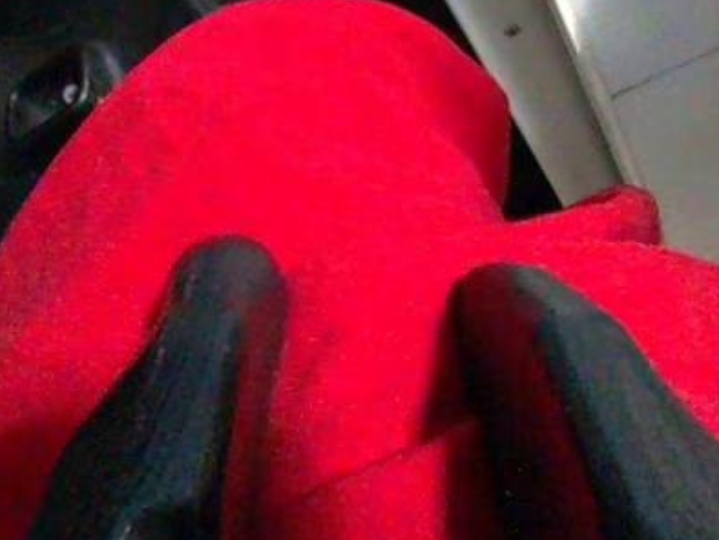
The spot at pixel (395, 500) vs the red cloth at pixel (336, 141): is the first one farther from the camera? Nope
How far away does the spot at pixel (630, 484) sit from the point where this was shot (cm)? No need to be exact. Approx. 6 cm
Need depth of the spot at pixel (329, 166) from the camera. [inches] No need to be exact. Approx. 5 in
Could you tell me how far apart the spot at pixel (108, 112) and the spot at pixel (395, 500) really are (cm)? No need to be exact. Approx. 10 cm
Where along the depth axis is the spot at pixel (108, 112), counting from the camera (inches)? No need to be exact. Approx. 6 in
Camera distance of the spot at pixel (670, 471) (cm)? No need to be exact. Approx. 6 cm
